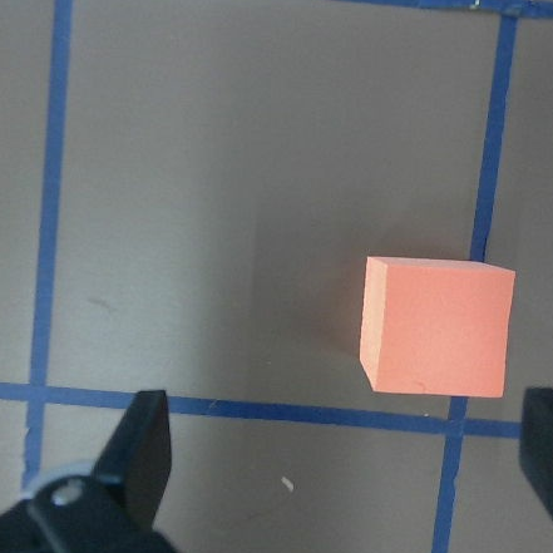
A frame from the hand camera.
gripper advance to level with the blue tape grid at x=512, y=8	7.8 inches
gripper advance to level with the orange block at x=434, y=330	4.6 inches
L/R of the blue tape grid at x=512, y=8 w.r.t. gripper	right
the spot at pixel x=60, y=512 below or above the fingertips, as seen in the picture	below
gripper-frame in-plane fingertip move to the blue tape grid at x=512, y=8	right 3.9 inches, up 5.6 inches
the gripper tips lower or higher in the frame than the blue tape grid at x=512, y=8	lower
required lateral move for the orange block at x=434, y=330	right
